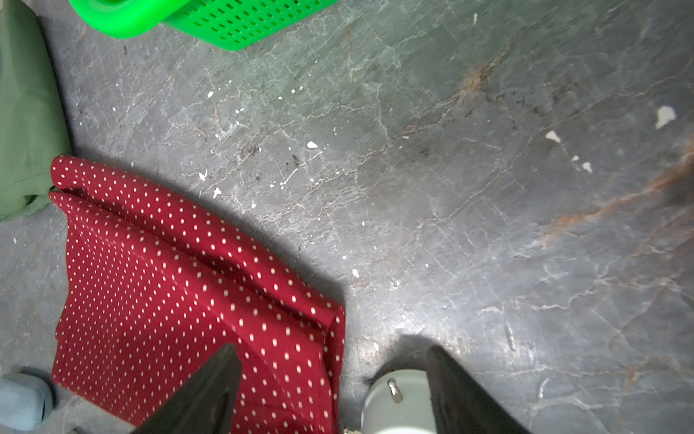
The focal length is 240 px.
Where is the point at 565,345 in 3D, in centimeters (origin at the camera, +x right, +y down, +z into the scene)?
(14.4, 7.5, 15.1)

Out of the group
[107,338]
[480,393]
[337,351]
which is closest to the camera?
[480,393]

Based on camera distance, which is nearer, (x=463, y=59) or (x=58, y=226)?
(x=463, y=59)

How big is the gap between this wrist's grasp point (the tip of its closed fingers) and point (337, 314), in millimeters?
98

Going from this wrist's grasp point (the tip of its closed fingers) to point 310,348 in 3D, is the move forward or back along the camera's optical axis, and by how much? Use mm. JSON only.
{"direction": "forward", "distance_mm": 88}

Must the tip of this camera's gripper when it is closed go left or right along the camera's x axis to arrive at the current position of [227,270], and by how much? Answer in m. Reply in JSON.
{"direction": "left", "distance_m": 0.096}

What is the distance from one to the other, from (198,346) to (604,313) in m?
0.316

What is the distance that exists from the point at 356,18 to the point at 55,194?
0.388 m

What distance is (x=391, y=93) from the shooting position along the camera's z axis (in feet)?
0.583

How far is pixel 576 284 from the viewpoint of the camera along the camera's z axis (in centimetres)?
14.7

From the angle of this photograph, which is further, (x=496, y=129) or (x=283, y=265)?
(x=283, y=265)

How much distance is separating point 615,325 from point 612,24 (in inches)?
6.23

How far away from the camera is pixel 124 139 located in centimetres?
28.4

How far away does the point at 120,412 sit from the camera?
0.933 feet

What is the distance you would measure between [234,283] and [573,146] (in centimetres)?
25.6

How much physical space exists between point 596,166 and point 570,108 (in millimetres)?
35

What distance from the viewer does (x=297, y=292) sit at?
0.645 feet

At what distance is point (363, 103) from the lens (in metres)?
0.185

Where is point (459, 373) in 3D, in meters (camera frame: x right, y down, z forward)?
(0.040, 0.046, 0.076)

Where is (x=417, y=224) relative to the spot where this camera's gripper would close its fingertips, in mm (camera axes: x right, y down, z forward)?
(60, -46, 82)

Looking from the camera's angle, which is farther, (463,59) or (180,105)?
(180,105)

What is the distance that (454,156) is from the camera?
0.166 m

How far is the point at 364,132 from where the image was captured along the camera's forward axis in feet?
0.611

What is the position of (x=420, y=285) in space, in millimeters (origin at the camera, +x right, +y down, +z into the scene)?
(63, 47, 179)

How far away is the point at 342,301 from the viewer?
0.202 metres

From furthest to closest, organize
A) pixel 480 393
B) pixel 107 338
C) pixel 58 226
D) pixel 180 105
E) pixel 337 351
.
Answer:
1. pixel 58 226
2. pixel 107 338
3. pixel 180 105
4. pixel 337 351
5. pixel 480 393

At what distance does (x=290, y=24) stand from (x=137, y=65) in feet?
0.653
